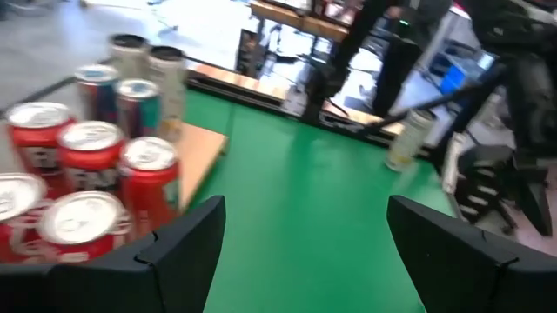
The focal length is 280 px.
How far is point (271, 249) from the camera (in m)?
0.452
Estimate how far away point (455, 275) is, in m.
0.071
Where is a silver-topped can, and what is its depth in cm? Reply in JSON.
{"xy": [128, 44], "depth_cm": 43.1}
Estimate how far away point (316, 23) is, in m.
2.018
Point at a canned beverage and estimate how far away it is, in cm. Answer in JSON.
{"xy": [150, 168], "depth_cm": 29.2}
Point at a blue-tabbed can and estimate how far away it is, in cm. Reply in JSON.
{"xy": [140, 109], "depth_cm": 37.5}
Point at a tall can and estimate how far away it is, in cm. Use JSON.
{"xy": [37, 118], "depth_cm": 29.9}
